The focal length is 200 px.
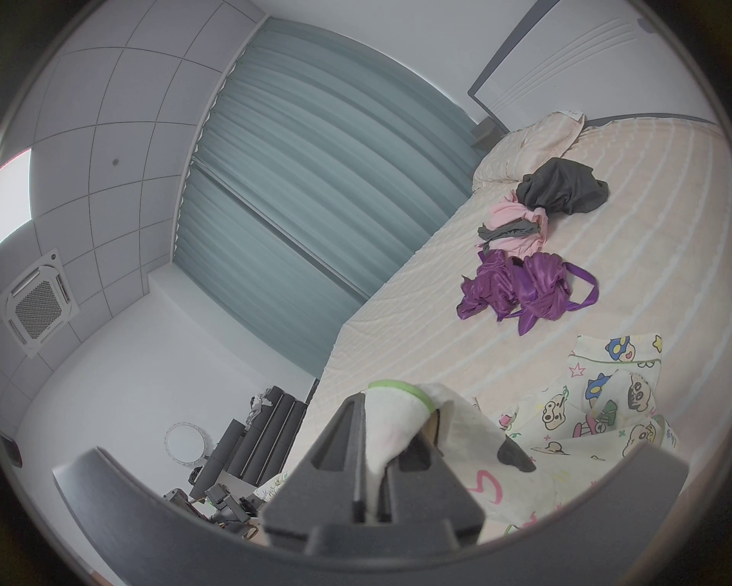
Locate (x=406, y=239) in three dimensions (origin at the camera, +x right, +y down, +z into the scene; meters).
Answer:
(0.340, -0.437, 1.554)

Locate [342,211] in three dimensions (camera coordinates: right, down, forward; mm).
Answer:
(-182, -674, 1540)

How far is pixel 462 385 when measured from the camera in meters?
0.374

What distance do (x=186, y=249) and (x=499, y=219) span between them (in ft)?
10.673

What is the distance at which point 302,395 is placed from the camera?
7.851 feet

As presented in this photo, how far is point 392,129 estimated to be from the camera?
1.182 metres

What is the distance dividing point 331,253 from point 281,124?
1.215m

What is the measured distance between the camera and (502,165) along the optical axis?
2.206 ft

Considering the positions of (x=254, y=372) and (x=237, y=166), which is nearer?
(x=237, y=166)

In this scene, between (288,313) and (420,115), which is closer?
(420,115)

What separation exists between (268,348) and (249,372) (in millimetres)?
410

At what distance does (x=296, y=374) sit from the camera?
2536mm

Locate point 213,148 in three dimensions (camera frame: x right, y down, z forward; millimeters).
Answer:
(-1547, -1475, 1408)

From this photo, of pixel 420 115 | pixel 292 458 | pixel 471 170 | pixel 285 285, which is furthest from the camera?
pixel 285 285

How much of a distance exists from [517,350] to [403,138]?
1.538m

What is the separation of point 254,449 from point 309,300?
5.759ft

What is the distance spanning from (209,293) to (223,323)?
481 mm

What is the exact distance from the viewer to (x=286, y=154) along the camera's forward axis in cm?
137.7

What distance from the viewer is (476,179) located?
100.1cm

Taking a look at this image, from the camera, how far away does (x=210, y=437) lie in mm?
1591

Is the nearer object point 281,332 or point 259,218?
point 259,218

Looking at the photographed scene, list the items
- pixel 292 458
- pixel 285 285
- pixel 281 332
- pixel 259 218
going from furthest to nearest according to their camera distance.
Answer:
pixel 281 332 > pixel 285 285 > pixel 259 218 > pixel 292 458

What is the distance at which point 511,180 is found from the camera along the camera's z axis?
0.650 m
